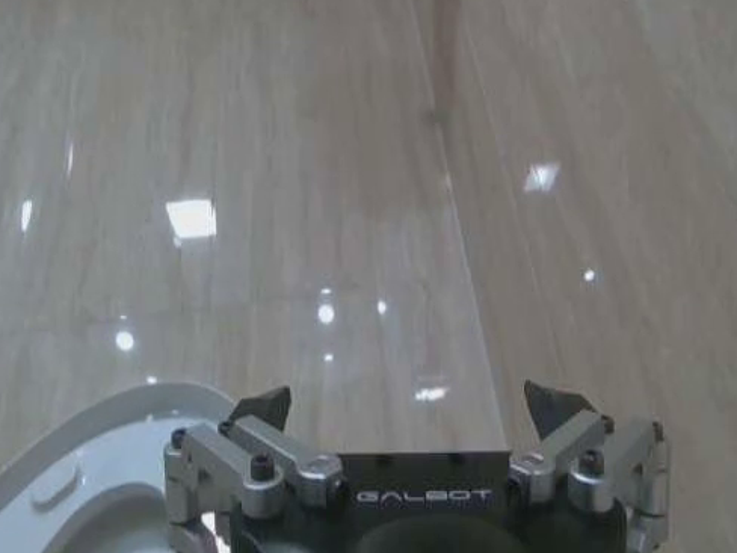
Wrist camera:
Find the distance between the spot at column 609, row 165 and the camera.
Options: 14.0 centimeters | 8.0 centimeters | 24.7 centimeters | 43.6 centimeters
43.6 centimeters
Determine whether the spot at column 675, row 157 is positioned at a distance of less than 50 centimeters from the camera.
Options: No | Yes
Yes
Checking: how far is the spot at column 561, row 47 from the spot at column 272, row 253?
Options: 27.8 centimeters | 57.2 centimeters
57.2 centimeters
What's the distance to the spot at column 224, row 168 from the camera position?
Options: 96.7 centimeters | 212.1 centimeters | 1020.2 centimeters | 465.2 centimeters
96.7 centimeters
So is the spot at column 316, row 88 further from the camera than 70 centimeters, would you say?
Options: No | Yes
Yes
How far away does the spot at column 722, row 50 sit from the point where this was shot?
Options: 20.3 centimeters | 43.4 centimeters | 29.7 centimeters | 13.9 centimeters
29.7 centimeters
